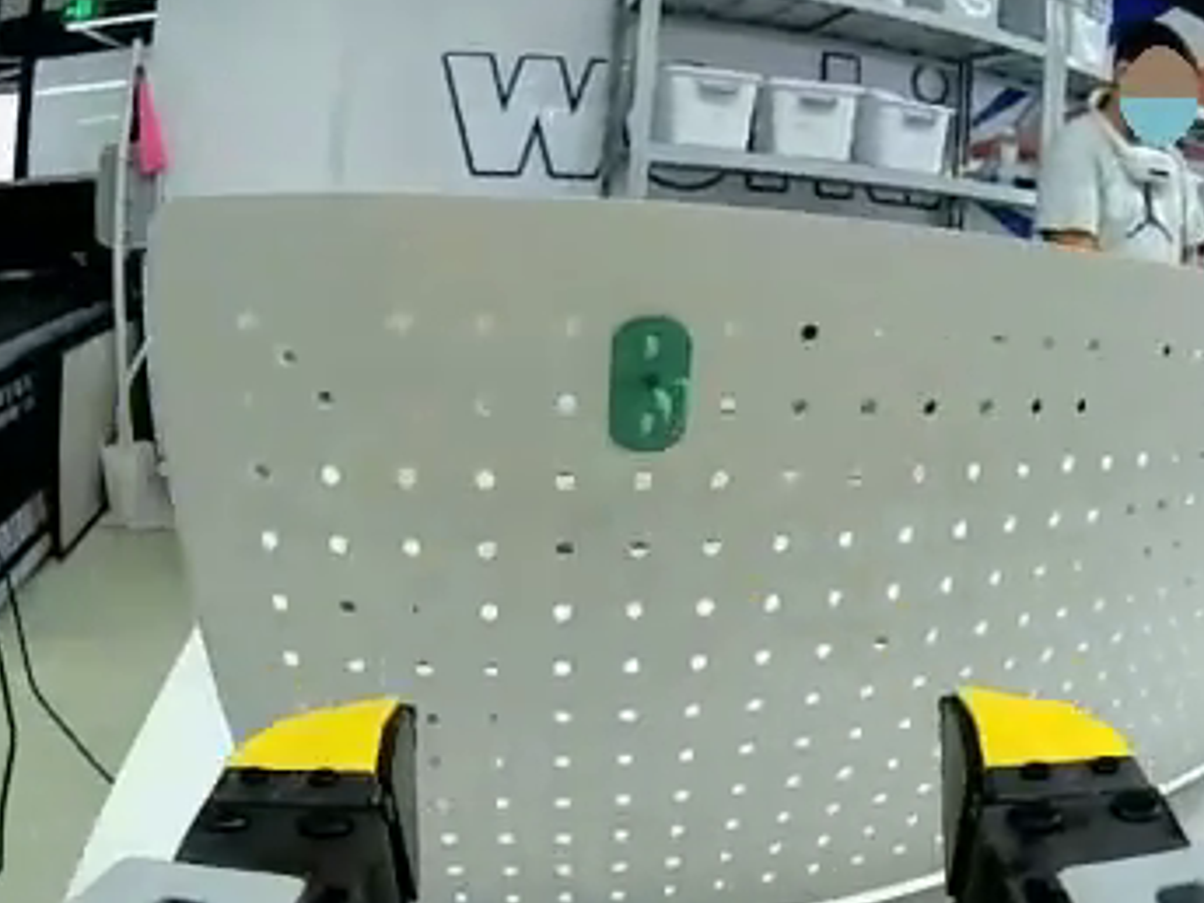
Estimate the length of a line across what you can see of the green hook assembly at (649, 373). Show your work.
Physical size ≈ 4.5 cm
Endpoints: (649, 316), (649, 453)
Size in pixels = 453 − 316 = 137 px
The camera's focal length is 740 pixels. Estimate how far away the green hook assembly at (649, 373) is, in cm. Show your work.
Depth = focal length × physical size ÷ size in pixels = 740 × 4.5 ÷ 137 = 24.3 cm
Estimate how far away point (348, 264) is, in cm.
20.8
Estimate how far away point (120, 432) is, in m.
2.018
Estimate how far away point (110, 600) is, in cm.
163.2
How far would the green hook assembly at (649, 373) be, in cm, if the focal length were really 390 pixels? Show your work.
Depth = focal length × physical size ÷ size in pixels = 390 × 4.5 ÷ 137 = 12.8 cm
